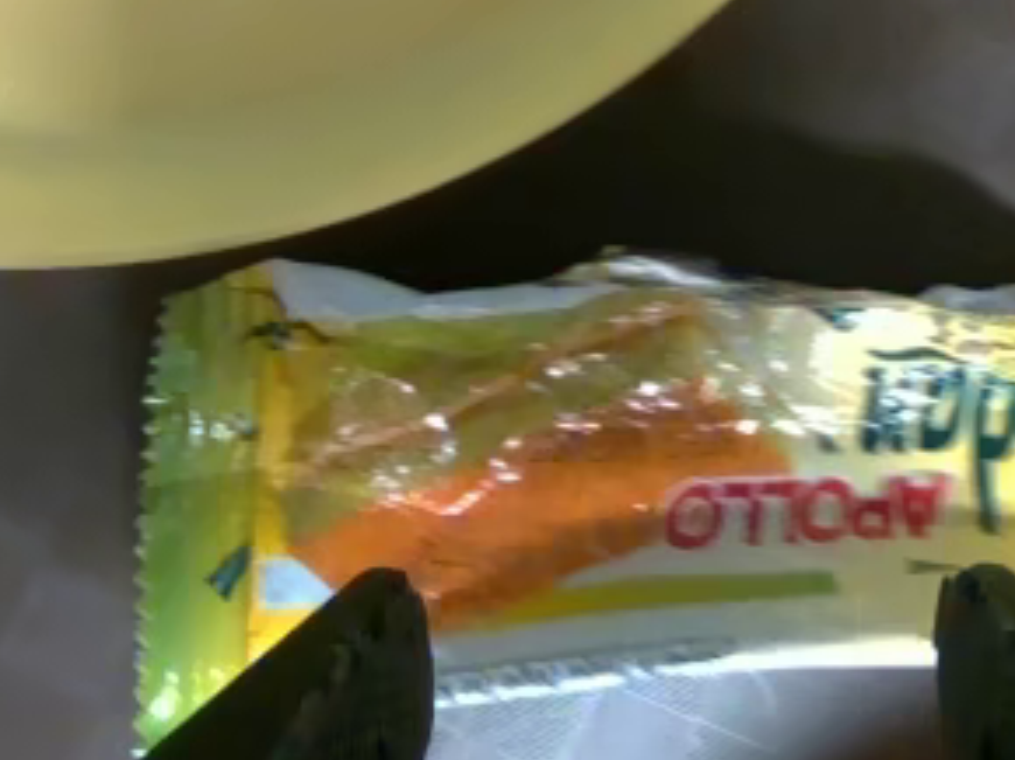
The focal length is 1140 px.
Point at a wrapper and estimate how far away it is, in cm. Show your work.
Position in the image: (670, 464)
Endpoints: (752, 285), (777, 662)
Span in the image = sqrt((777 - 752)^2 + (662 - 285)^2) = 378 px
True span: about 4.0 cm
Depth = focal length * true span / span in the image = 1140 * 4.0 / 378 = 12.1 cm
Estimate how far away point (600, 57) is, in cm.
11.3
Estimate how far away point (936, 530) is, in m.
0.131
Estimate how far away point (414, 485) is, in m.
0.120
